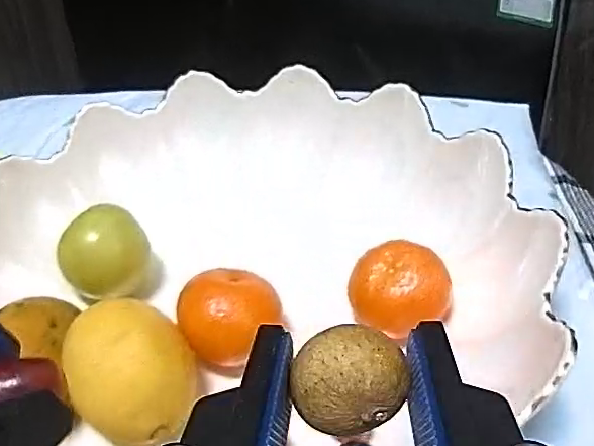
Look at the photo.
[request] If you sort the lemon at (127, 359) and the brown-green round fruit at (347, 377) by negative x ascending, which is at index 0, the brown-green round fruit at (347, 377) or the lemon?
[reply] the brown-green round fruit
[request] Which side of the brown-green round fruit at (347, 377) is the lemon not on, left or right?
[reply] right
